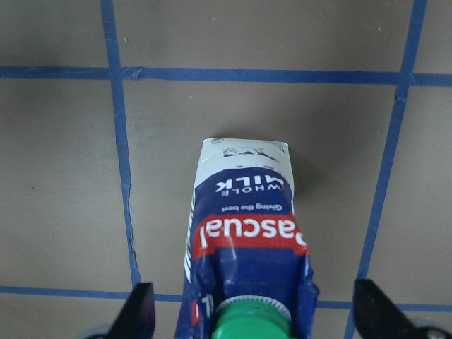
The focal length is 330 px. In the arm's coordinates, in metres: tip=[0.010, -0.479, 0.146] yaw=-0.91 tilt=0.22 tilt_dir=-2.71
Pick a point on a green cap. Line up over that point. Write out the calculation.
Green cap: pixel (252, 319)
Going straight down, the gripper lands at: (248, 179)
Error right in the image ≈ -0.001 m
Error up in the image ≈ 0.016 m (measured in the arm's xy plane; from this camera angle, the point appears below the landing spot)
Image right, in the arm's axes = (cos(yaw), sin(yaw)) = (cos(-0.91), sin(-0.91)) = (0.614, -0.790)
Image up, in the arm's axes = (-sin(yaw), cos(yaw)) = (0.790, 0.614)
Move = error right × image right + error up × image up = -0.001 × (0.614, -0.790) + 0.016 × (0.790, 0.614) = (0.012, 0.011) m
Goal = tip + move = (0.010, -0.479) + (0.012, 0.011) = (0.022, -0.468) m
Length of the move = √(0.012² + 0.011²) = 0.016 m
Lined up before moving (within 0.02 m)? 0.016 < 0.02, so yes
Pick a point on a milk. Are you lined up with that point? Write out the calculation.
Milk: pixel (244, 212)
Going straight down, the gripper lands at: (248, 179)
Error right in the image ≈ -0.004 m
Error up in the image ≈ 0.044 m (measured in the arm's xy plane; from this camera angle, the point appears below the landing spot)
Image right, in the arm's axes = (cos(yaw), sin(yaw)) = (cos(-0.91), sin(-0.91)) = (0.614, -0.790)
Image up, in the arm's axes = (-sin(yaw), cos(yaw)) = (0.790, 0.614)
Move = error right × image right + error up × image up = -0.004 × (0.614, -0.790) + 0.044 × (0.790, 0.614) = (0.032, 0.030) m
Goal = tip + move = (0.010, -0.479) + (0.032, 0.030) = (0.042, -0.449) m
Length of the move = √(0.032² + 0.030²) = 0.044 m
Lined up (within 0.02 m)? 0.044 ≥ 0.02, so no
